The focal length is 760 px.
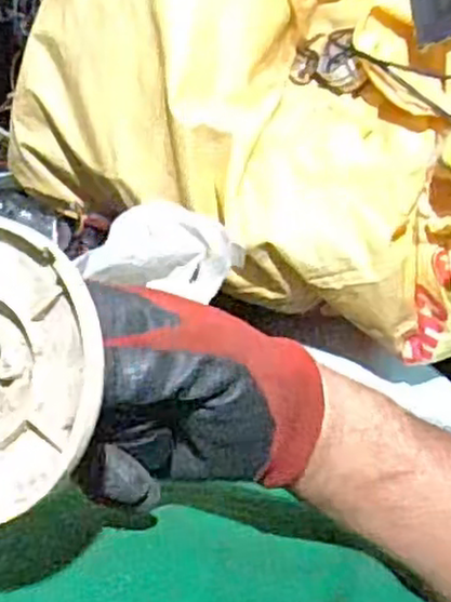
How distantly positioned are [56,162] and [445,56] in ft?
1.354

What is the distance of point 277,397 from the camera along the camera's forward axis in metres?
0.327

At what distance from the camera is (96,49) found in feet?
2.442

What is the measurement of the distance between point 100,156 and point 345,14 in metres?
0.297

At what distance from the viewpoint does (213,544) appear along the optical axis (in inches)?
13.81

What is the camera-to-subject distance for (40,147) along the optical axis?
2.725 ft

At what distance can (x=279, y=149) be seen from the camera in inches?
28.64

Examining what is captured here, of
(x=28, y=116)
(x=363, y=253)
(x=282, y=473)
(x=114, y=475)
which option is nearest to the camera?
(x=114, y=475)

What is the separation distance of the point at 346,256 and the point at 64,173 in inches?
13.35

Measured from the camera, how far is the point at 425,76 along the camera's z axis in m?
0.747

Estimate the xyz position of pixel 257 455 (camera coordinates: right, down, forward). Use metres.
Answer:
(0.014, 0.070, 0.349)

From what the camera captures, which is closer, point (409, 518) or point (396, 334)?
point (409, 518)

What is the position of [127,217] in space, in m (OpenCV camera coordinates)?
(-0.066, -0.056, 0.510)

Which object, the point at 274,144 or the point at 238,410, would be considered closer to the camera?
the point at 238,410

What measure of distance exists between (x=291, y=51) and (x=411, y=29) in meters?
0.114

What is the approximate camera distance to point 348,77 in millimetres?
765

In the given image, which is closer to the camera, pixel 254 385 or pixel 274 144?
pixel 254 385

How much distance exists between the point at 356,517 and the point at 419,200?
45.2 cm

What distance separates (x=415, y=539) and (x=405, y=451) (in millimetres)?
44

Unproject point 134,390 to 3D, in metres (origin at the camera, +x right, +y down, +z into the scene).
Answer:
(-0.035, 0.034, 0.289)

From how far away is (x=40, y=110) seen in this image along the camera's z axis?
80.3cm

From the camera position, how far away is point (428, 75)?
0.745 m

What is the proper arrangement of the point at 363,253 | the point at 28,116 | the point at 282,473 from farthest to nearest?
the point at 28,116
the point at 363,253
the point at 282,473
